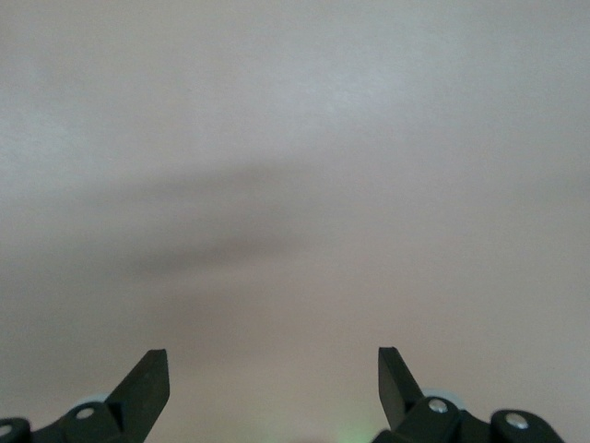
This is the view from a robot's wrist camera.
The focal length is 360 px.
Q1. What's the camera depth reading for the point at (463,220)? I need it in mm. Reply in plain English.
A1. The point at (463,220) sits about 566 mm away.

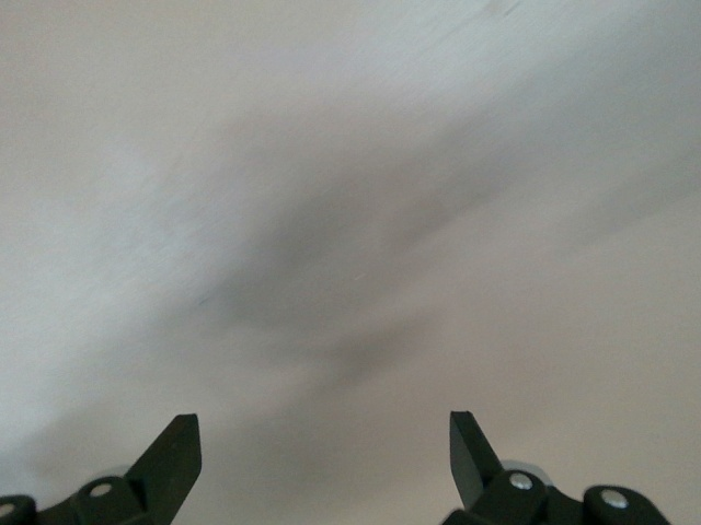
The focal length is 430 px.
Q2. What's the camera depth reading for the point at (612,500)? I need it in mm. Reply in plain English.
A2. The point at (612,500) sits about 93 mm away.

